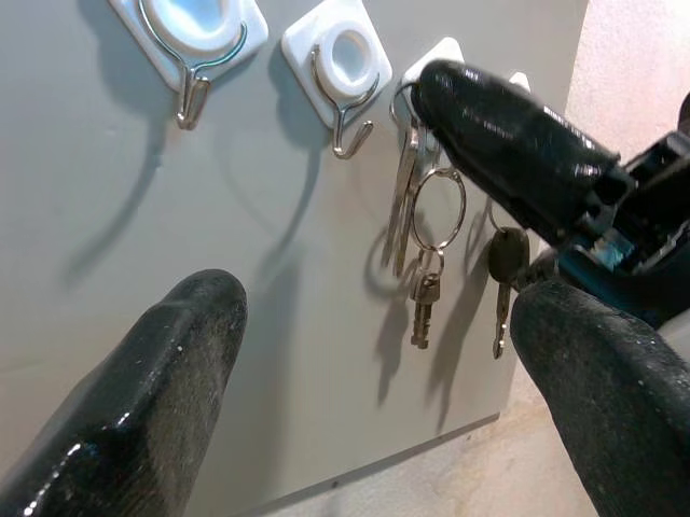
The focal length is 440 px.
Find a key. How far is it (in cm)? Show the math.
Position in the image: (425, 293)
Opposite edges: (415, 345), (429, 273)
Apparent span = sqrt((429 - 415)^2 + (345 - 273)^2) = 73 px
Actual span ≈ 3.9 cm
Distance from the camera = focal length * actual span / apparent span = 440 * 3.9 / 73 = 23.5 cm
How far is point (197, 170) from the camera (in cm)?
15.1
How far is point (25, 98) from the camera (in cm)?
11.9
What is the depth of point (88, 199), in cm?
13.3
